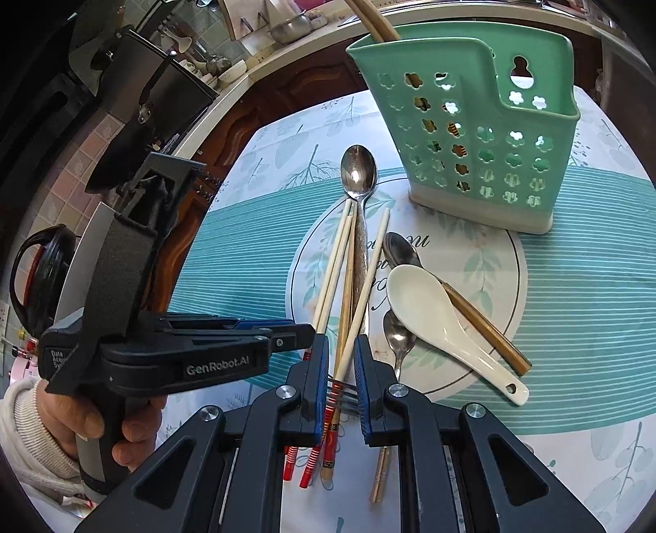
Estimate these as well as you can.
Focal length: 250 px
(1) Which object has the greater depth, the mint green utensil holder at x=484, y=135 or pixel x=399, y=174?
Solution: Pixel x=399, y=174
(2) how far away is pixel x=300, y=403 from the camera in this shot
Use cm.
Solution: About 8.0 cm
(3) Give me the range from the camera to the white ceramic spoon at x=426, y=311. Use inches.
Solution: About 6.6 in
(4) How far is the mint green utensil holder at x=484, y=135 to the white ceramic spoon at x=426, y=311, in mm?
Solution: About 123 mm
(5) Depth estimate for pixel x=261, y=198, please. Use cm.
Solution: About 35.1 cm
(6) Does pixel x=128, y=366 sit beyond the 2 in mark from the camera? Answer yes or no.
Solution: Yes
